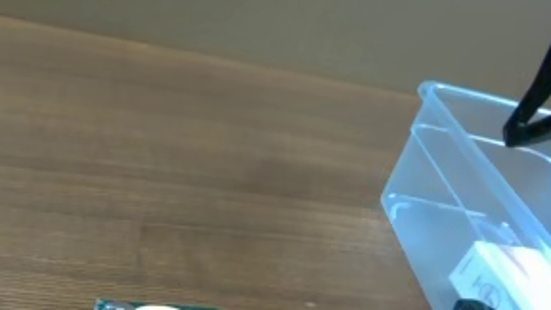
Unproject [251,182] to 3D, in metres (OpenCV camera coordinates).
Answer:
(-0.019, 0.020, 0.467)

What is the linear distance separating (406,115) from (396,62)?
6.5 cm

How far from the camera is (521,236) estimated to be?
35.3cm

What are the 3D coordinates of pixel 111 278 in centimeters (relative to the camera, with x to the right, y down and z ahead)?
(-9.0, 6.8, 33.7)

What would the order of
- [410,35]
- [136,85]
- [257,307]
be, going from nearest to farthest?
[257,307]
[136,85]
[410,35]

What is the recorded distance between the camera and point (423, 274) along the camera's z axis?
442mm

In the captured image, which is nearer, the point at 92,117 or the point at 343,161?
the point at 92,117

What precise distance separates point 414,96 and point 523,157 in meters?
0.23

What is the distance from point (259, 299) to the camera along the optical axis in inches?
14.50

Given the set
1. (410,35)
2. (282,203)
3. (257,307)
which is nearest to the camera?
(257,307)

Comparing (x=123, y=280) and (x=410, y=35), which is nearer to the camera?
(x=123, y=280)

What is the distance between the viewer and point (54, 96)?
47.0cm

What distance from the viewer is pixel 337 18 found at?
0.65m

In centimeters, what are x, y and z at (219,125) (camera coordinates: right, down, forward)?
(-4.8, -2.5, 52.3)

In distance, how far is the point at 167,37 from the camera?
0.61 metres

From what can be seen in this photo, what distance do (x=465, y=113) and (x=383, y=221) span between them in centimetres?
9.7

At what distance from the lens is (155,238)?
37.8cm

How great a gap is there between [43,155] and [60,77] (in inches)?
4.69

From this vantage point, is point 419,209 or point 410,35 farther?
point 410,35

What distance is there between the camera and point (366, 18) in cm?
65.9

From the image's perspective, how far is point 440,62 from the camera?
0.71 m

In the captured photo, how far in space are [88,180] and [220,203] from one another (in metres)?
0.09

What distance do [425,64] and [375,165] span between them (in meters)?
0.20
